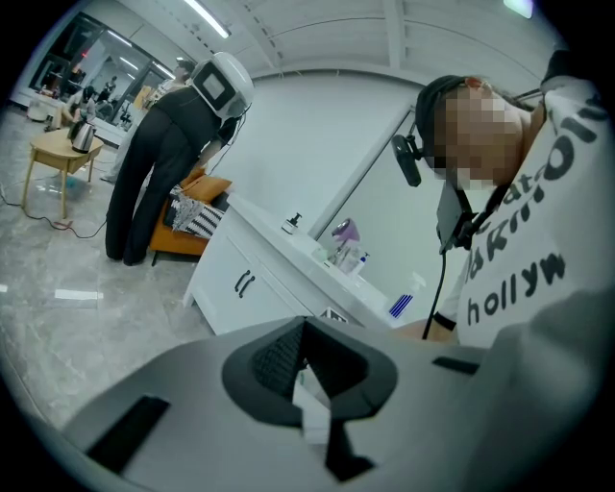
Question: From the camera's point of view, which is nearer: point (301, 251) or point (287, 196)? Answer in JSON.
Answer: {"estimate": "point (301, 251)"}

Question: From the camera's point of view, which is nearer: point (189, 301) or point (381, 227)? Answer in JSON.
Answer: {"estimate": "point (189, 301)"}

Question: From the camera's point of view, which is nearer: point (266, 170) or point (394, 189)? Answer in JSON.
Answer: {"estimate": "point (394, 189)"}

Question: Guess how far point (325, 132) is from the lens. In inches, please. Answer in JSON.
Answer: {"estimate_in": 43.5}

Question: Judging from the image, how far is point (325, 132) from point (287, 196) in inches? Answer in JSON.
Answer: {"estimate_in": 27.6}

